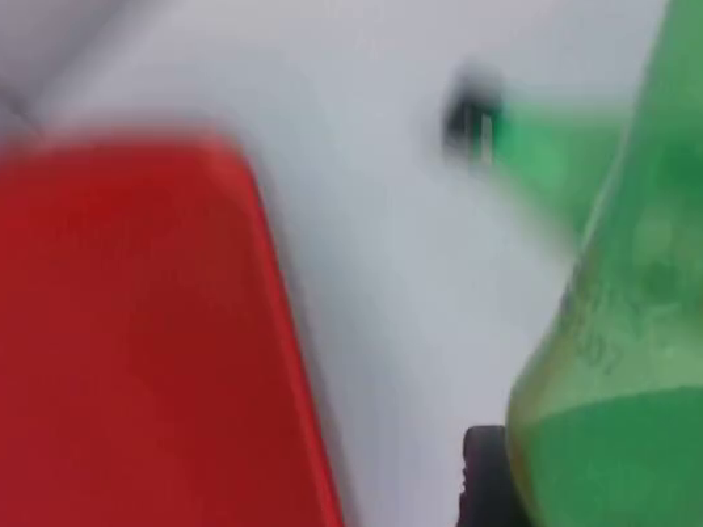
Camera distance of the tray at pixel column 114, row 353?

About 381 mm.

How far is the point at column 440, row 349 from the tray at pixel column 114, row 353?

About 152 mm.

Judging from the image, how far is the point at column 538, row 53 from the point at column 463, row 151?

About 55 mm.

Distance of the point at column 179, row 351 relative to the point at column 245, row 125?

About 112 mm.

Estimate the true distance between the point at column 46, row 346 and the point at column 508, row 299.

About 218 mm.

